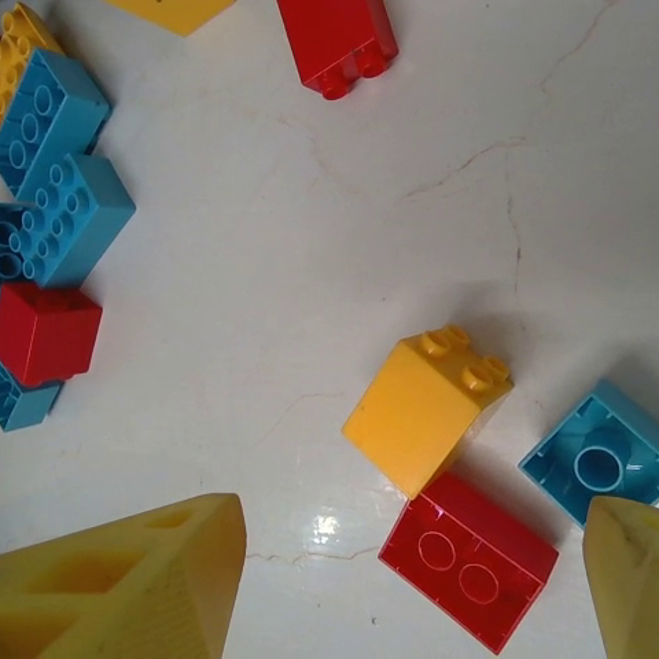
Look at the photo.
Q: Pulling the yellow brick @ (433, 387) to centre it in the picture: is the trailing edge its right or left side?
A: right
Q: If a visual-servo error is the small blue brick @ (18, 405)'s pixel position minus the yellow brick @ (433, 387)'s, does the x part of that error point right or left?
A: left
Q: Gripper yanks the small blue brick @ (18, 405) sideways, camera view: which way does it go, right or left?
A: right
Q: Starting from the middle of the photo, should the arm slide left or right to avoid the red lego @ (460, 549)?
A: left
